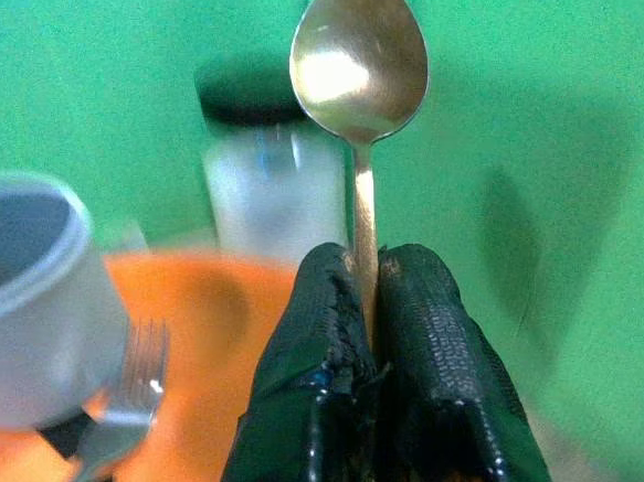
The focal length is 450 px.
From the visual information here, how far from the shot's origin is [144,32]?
31.3 cm

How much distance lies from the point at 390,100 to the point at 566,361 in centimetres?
17.2

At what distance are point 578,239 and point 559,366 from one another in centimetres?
7.1

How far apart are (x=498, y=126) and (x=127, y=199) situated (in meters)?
0.287

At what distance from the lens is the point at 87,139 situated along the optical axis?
13.07 inches

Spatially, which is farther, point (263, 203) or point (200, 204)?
point (200, 204)

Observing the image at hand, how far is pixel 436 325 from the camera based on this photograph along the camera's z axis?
66 millimetres

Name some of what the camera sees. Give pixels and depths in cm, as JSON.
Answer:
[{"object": "spoon", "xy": [360, 66], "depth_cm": 12.0}]

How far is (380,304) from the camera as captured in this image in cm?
8.4

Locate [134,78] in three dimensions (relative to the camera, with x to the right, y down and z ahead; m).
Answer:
(-0.136, -0.117, 0.324)

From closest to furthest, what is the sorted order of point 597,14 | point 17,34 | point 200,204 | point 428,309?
point 428,309 → point 597,14 → point 17,34 → point 200,204

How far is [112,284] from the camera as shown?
200mm

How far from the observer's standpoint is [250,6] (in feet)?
1.081

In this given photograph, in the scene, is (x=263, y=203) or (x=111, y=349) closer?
(x=111, y=349)

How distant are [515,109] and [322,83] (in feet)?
0.396

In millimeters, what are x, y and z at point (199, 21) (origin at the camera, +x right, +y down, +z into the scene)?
(-89, -159, 322)

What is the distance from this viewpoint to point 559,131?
0.610 ft

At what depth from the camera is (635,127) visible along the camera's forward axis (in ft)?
0.525
